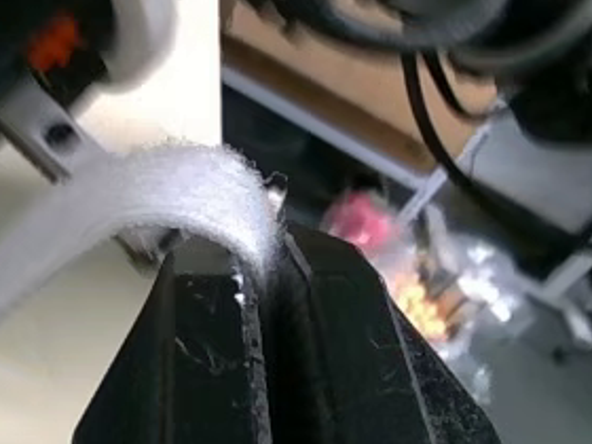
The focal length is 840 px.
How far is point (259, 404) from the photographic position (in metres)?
0.063

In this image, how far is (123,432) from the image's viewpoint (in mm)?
62

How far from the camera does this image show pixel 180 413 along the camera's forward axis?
0.201ft

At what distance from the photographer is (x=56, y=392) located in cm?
21.5

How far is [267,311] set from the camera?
81 mm

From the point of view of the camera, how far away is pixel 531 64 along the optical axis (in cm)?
29.5

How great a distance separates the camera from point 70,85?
0.542 ft

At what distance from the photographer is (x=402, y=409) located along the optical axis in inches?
2.54
